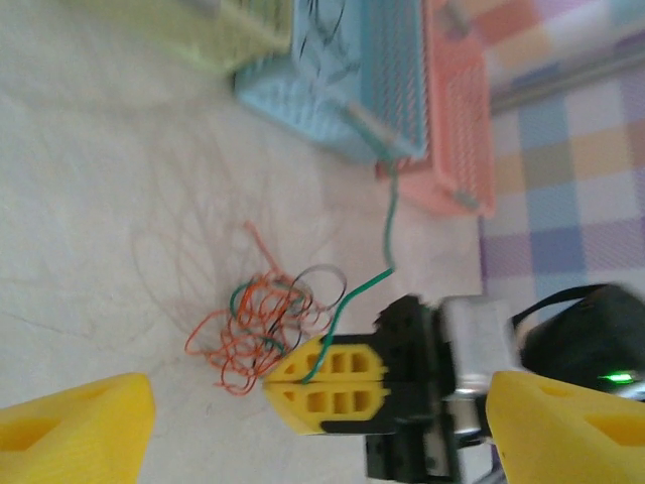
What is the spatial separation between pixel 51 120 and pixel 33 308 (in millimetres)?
111

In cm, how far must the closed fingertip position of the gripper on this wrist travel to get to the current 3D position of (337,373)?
12.3

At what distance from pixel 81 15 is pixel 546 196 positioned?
2.629ft

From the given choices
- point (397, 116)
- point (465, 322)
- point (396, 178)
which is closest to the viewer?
point (465, 322)

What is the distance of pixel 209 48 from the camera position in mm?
293

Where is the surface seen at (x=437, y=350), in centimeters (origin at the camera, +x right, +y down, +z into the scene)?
(7.0, 6.2, 22.8)

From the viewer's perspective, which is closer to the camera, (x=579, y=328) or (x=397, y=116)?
(x=579, y=328)

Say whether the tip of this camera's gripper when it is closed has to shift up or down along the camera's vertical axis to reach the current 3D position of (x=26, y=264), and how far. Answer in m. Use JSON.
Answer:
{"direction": "up", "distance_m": 0.023}

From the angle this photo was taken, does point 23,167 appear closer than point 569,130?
Yes

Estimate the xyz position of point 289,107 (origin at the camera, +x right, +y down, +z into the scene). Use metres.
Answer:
(-0.024, -0.121, 0.351)

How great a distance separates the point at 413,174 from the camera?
1.555ft

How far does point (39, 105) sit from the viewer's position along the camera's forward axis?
0.232m

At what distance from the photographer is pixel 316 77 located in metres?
0.299

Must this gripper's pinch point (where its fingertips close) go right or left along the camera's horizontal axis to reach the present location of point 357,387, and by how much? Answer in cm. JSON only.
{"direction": "right", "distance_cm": 2.0}

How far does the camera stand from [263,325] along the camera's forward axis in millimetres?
338

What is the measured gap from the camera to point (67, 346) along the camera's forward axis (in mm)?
227

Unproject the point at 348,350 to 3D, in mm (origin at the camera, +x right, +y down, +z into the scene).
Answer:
(17, 59, 217)

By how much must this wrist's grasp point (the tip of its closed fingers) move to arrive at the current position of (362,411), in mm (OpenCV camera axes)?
(23, 52, 110)

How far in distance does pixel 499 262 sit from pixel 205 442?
27.71 inches

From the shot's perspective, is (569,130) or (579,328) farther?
(569,130)

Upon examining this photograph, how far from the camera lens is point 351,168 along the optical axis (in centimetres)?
46.9

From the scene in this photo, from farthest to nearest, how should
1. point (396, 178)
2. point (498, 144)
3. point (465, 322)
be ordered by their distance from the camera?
point (498, 144) → point (396, 178) → point (465, 322)

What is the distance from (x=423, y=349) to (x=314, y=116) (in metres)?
0.233

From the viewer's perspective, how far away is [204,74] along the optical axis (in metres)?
0.325

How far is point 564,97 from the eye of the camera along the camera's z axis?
2.572 feet

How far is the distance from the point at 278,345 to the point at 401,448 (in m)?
0.150

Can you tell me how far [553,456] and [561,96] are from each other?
0.911m
